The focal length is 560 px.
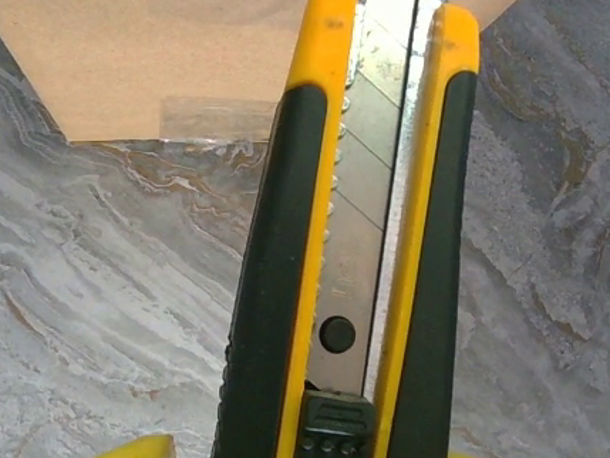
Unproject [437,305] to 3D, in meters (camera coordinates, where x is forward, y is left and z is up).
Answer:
(0.078, -0.018, -0.011)

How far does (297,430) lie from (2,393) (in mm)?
188

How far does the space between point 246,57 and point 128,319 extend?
118mm

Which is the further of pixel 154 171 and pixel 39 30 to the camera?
pixel 154 171

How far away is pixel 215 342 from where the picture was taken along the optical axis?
0.770ft

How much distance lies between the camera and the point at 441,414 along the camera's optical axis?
7.4 cm

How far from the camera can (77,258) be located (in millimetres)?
227

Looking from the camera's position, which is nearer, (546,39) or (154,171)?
(154,171)

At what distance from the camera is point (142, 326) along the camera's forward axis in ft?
0.750

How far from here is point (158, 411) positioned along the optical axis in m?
0.224

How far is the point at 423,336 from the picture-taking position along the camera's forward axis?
7.6cm

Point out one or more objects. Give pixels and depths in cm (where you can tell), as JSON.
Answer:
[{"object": "clear tape strip", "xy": [208, 117]}, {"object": "yellow-black cutter knife", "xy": [350, 280], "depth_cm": 8.0}]

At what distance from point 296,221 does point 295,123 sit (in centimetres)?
1.4

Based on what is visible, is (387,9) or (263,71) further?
(263,71)

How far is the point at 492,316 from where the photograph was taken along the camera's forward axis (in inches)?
10.50

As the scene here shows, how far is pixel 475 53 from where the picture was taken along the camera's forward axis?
88 millimetres

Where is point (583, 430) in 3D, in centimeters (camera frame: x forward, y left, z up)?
(26.8, -13.5, -9.8)

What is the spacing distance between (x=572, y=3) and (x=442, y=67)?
0.883 feet
